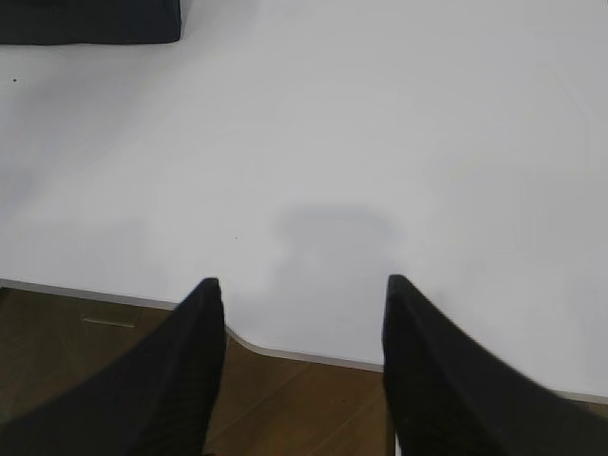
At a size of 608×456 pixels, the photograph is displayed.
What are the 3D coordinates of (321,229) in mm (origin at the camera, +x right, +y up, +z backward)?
(13, -16, -395)

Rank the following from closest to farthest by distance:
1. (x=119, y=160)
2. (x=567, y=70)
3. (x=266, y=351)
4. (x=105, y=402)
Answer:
(x=105, y=402) < (x=266, y=351) < (x=119, y=160) < (x=567, y=70)

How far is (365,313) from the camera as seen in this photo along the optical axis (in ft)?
1.167

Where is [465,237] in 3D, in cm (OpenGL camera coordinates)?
(13.6, -2.2, -39.8)

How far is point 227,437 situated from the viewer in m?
0.947

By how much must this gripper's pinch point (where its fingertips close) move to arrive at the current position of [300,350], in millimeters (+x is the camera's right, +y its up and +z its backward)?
(-3, -75, -216)

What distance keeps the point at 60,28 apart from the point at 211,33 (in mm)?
157

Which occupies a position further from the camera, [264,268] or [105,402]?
[264,268]

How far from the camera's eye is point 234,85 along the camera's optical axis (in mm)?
491

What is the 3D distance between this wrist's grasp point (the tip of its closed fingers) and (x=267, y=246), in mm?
264

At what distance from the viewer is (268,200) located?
1.342 feet

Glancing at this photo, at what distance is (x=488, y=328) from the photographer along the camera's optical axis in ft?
1.164

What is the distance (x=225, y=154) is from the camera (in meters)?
0.436

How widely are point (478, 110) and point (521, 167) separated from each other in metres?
0.079

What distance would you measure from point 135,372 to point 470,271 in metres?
0.345

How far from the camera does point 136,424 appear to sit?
0.062 m

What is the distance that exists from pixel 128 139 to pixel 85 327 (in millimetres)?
746

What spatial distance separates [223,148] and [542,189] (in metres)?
0.298

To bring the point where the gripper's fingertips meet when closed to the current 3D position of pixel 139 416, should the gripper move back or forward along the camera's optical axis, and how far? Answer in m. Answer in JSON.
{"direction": "back", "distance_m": 0.057}

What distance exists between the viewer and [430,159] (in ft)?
1.461

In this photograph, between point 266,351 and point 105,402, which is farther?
point 266,351

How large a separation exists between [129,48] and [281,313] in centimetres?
34.9

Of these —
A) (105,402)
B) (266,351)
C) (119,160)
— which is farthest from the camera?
(119,160)

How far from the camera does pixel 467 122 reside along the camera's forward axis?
0.476m

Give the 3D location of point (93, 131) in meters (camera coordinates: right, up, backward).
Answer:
(-0.201, 0.075, -0.444)

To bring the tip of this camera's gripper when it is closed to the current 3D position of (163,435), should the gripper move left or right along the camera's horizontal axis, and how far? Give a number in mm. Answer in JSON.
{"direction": "left", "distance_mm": 20}

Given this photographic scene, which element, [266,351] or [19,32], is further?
[19,32]
